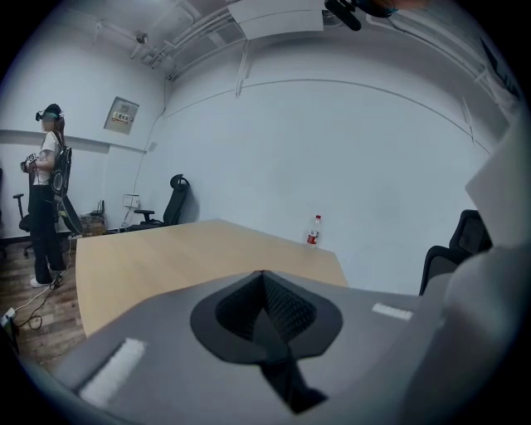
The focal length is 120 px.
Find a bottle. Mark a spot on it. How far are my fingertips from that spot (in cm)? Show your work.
Where the fingertips would meet: pixel (272, 268), depth ≈ 11.0 cm
Bottle: pixel (314, 232), depth ≈ 80.1 cm
Forward = object depth − fingertip depth = 80.1 − 11.0 = 69.1 cm
Right of the fingertips ≈ 33.2 cm
Down from the fingertips ≈ 9.3 cm
Total distance = √(forward² + right² + down²) = √(69.1² + 33.2² + 9.3²) = 77.2 cm
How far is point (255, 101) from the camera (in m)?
0.984
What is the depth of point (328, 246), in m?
0.832
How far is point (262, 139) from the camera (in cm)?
97.6
